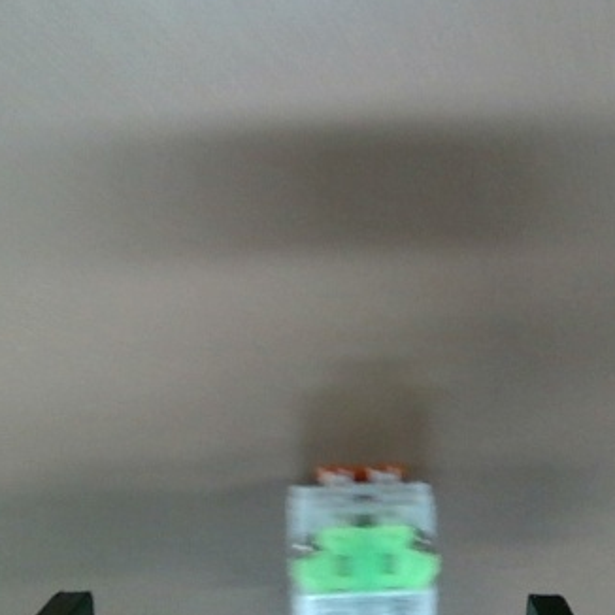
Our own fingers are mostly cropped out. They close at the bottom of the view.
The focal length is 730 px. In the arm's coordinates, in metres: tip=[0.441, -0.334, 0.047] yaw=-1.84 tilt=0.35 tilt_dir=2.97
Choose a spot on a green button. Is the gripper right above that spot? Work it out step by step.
Green button: pixel (363, 576)
Going straight down, the gripper lands at: (315, 463)
Error right in the picture ≈ 0.013 m
Error up in the picture ≈ -0.016 m
Picture right, in the arm's axes = (cos(yaw), sin(yaw)) = (cos(-1.84), sin(-1.84)) = (-0.266, -0.964)
Picture up, in the arm's axes = (-sin(yaw), cos(yaw)) = (0.964, -0.266)
Move = error right * picture right + error up * picture up = 0.013 * (-0.266, -0.964) + (-0.016) * (0.964, -0.266) = (-0.019, -0.008) m
Target = tip + move = (0.441, -0.334) + (-0.019, -0.008) = (0.422, -0.342) m
Distance to move = sqrt((-0.019)^2 + (-0.008)^2) = 0.021 m
Lined up (within 0.02 m)? 0.021 >= 0.02, so no
